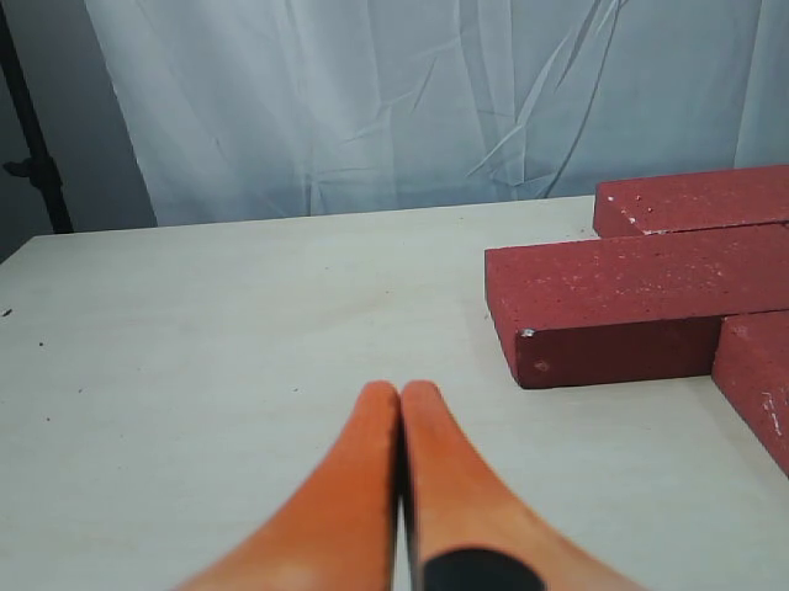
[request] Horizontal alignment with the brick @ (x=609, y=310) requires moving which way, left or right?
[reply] Right for the brick @ (x=609, y=310).
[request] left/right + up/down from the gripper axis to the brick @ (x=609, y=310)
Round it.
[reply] Go 14 centimetres to the right and 10 centimetres down.
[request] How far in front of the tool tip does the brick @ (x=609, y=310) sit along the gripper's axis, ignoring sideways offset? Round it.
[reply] About 27 centimetres along the axis.
